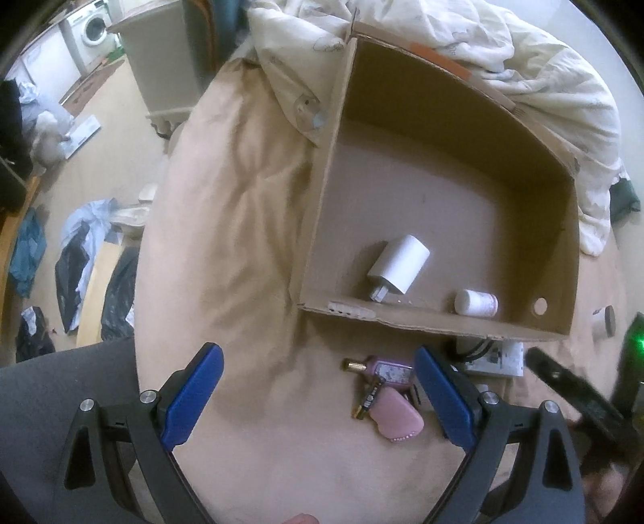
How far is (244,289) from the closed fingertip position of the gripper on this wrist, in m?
0.097

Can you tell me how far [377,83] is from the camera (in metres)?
0.154

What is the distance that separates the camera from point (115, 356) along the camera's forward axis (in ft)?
0.585

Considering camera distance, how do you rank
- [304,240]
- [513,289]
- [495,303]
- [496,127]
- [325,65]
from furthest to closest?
1. [513,289]
2. [495,303]
3. [325,65]
4. [496,127]
5. [304,240]

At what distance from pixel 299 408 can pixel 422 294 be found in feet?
0.504

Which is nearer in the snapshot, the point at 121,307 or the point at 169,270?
the point at 169,270

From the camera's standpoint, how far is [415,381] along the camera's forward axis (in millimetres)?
196

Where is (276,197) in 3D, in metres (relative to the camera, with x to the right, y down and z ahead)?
(-0.041, -0.073, 0.227)

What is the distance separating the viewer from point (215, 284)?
19.8 cm

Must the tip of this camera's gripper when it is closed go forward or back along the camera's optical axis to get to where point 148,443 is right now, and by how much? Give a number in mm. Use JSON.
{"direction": "back", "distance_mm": 87}

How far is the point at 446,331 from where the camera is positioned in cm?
12.5

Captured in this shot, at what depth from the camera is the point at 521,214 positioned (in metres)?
0.245

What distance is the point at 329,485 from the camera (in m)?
0.164

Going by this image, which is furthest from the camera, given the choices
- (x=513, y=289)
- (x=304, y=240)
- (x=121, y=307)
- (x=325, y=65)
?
(x=121, y=307)

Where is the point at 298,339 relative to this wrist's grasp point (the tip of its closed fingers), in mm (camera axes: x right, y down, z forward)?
(-17, 19, 67)

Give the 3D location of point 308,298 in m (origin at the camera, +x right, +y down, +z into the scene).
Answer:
(-0.005, 0.012, 0.119)

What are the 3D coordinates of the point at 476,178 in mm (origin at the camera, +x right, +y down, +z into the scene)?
(190, -115, 240)

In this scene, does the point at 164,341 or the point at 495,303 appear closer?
the point at 164,341

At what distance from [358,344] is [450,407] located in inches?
5.36

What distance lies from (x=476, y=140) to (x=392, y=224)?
0.132m

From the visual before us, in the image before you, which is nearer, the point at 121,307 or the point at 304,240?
the point at 304,240

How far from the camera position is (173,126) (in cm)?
71.0

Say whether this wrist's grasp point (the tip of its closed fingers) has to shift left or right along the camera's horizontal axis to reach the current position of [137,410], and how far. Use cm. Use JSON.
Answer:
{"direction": "left", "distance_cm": 5.8}

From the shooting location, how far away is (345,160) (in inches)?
8.50

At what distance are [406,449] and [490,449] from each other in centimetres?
18.9

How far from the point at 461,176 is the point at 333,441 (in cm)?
30.2

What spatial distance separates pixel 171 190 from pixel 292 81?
0.177 m
